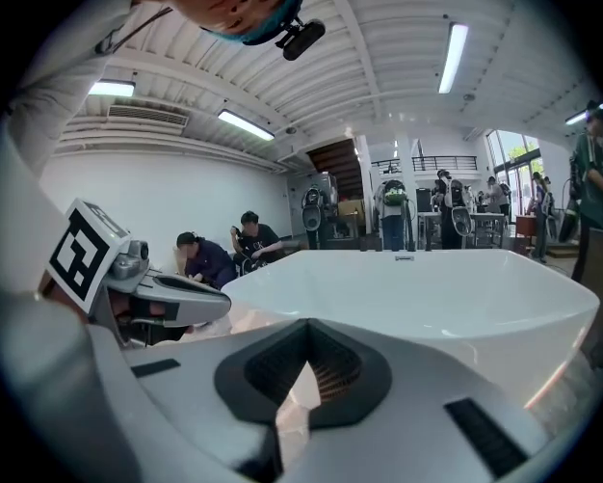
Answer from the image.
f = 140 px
Q: Between the surface at 176,194 and the surface at 424,182, which is at greater depth?
A: It would be the surface at 424,182.
Q: Tell me the distance between the surface at 255,229 and the surface at 176,194.
A: Close to 6.4 ft.
Q: In this picture, how far from the camera is the surface at 180,198?
A: 7.4 ft, roughly.
Q: Looking at this photo, what's the depth of the surface at 255,229?
A: Looks like 5.9 ft.
Q: How far does the camera sit from the surface at 419,237?
A: Estimated at 8.0 ft.
